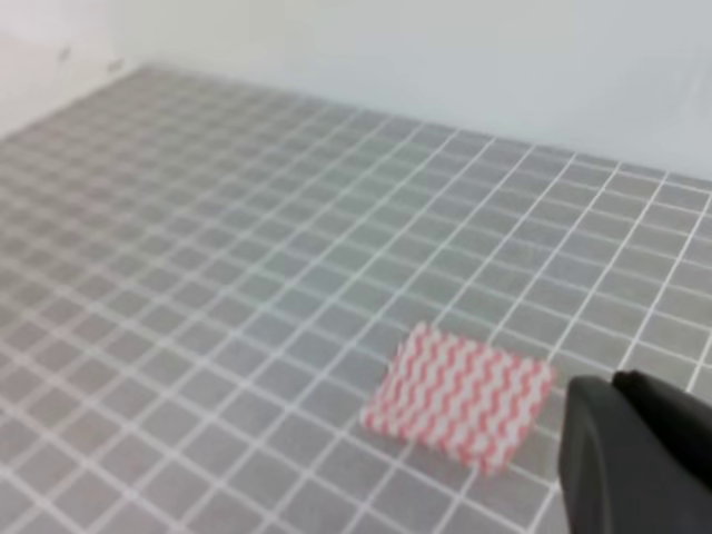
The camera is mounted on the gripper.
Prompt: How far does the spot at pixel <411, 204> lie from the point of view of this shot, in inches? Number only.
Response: 27

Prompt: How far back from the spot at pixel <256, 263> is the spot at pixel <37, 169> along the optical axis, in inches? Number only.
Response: 6

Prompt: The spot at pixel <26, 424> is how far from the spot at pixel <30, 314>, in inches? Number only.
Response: 5

